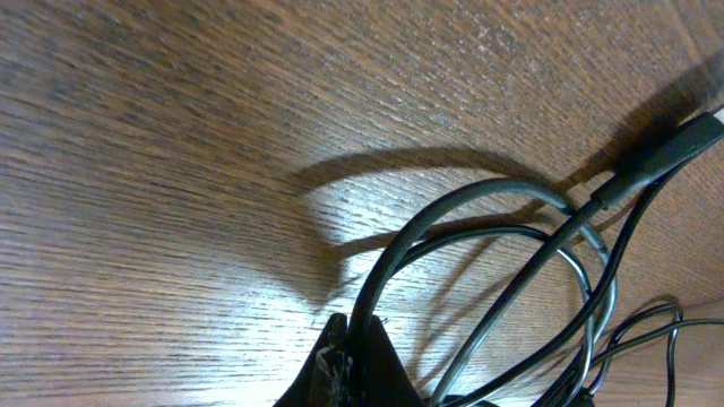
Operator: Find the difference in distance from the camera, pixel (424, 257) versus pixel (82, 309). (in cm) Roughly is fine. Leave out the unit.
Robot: 3
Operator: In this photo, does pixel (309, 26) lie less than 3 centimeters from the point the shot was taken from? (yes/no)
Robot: No
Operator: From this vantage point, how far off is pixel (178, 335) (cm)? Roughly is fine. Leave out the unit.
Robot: 9
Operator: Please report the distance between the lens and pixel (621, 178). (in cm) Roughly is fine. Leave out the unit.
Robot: 11
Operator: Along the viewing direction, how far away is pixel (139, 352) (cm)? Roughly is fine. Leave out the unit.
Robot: 9
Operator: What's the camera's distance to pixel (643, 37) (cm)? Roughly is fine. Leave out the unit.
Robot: 9
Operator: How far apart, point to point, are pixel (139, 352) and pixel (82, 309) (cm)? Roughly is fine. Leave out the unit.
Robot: 2
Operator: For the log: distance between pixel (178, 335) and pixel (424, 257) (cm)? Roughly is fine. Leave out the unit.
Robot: 7
